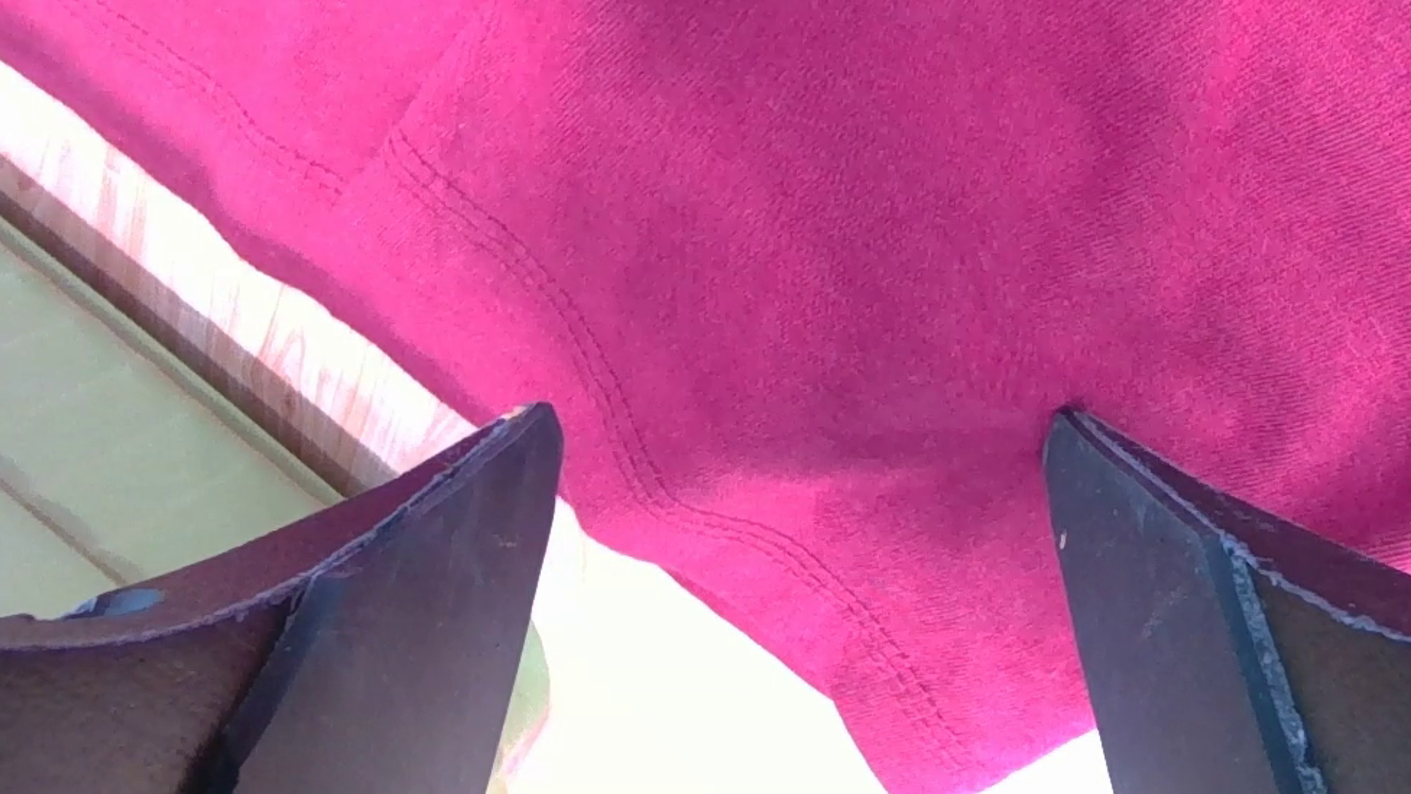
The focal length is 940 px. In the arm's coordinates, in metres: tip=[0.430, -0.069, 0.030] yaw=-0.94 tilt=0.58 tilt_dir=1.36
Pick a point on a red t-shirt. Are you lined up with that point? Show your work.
Red t-shirt: pixel (817, 127)
Spot straight below the gripper: (828, 410)
Gap right in the picture ≈ -0.004 m
Gap up in the picture ≈ 0.047 m
Picture right, in the arm's axes = (cos(yaw), sin(yaw)) = (cos(-0.94), sin(-0.94)) = (0.590, -0.808)
Picture up, in the arm's axes = (-sin(yaw), cos(yaw)) = (0.808, 0.590)
Move = gap right · picture right + gap up · picture up = -0.004 · (0.590, -0.808) + 0.047 · (0.808, 0.590) = (0.036, 0.031) m
New position = tip + move = (0.430, -0.069) + (0.036, 0.031) = (0.466, -0.038) m
Length of the move = √(0.036² + 0.031²) = 0.048 m
Lined up (within 0.02 m)? 0.048 ≥ 0.02, so no
